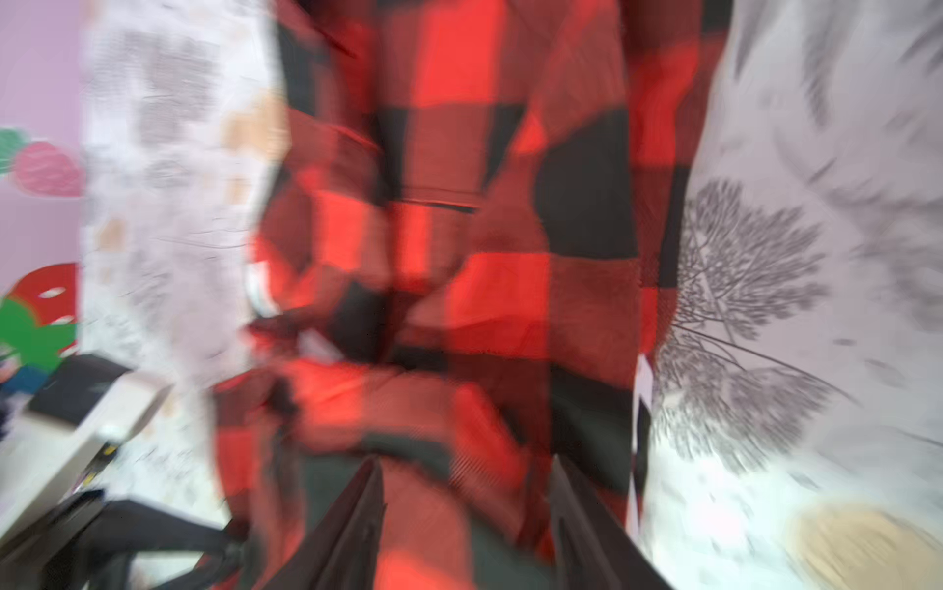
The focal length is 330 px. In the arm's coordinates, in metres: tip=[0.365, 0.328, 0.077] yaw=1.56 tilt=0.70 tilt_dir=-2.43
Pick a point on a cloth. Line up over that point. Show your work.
Cloth: at (466, 240)
Where the gripper would land: (527, 414)
Error right in the image ≈ -0.024 m
Error up in the image ≈ 0.072 m
Image right, in the arm's axes = (cos(yaw), sin(yaw)) = (cos(1.56), sin(1.56)) = (0.011, 1.000)
Image up, in the arm's axes = (-sin(yaw), cos(yaw)) = (-1.000, 0.011)
Move = error right × image right + error up × image up = -0.024 × (0.011, 1.000) + 0.072 × (-1.000, 0.011) = (-0.072, -0.023) m
Target = tip + move = (0.365, 0.328) + (-0.072, -0.023) = (0.293, 0.305) m
Length of the move = √((-0.072)² + (-0.023)²) = 0.076 m
Lined up already (within 0.02 m)? 0.076 ≥ 0.02, so no
